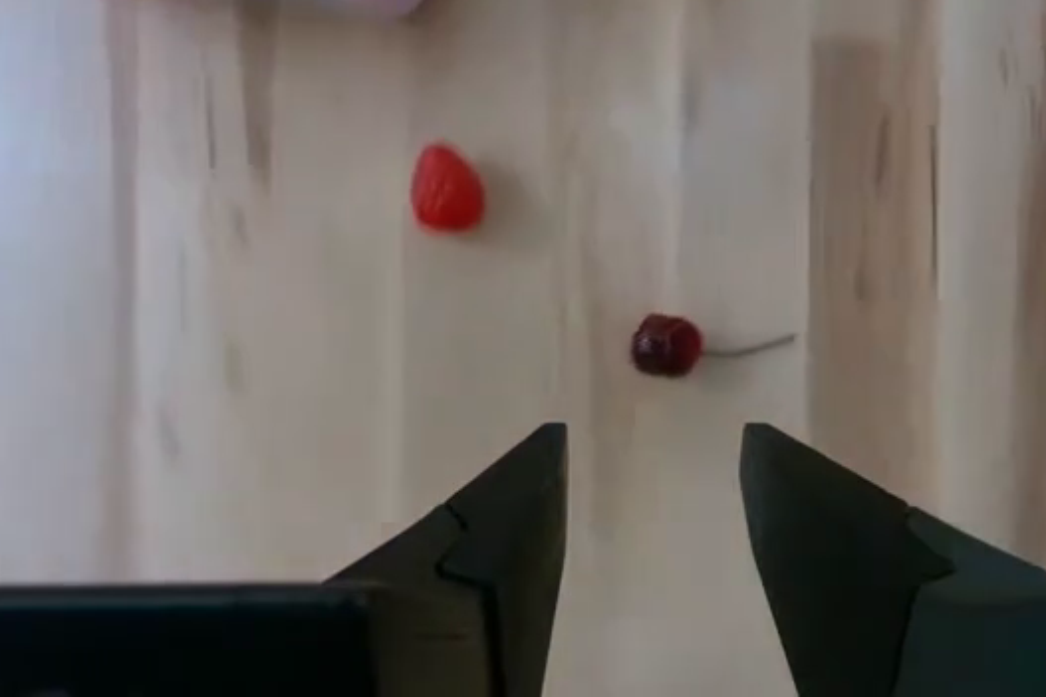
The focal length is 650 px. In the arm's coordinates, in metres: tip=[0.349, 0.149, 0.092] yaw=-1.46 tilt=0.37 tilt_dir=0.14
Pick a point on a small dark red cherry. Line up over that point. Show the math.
Small dark red cherry: at (667, 342)
Going straight down, the gripper lands at: (644, 411)
Error right in the picture ≈ 0.007 m
Error up in the picture ≈ 0.021 m
Picture right, in the arm's axes = (cos(yaw), sin(yaw)) = (cos(-1.46), sin(-1.46)) = (0.111, -0.994)
Picture up, in the arm's axes = (-sin(yaw), cos(yaw)) = (0.994, 0.111)
Move = error right × picture right + error up × picture up = 0.007 × (0.111, -0.994) + 0.021 × (0.994, 0.111) = (0.022, -0.005) m
Goal = tip + move = (0.349, 0.149) + (0.022, -0.005) = (0.371, 0.144) m
Distance to move = √(0.022² + (-0.005)²) = 0.023 m
Lined up before moving (within 0.02 m)? 0.023 ≥ 0.02, so no
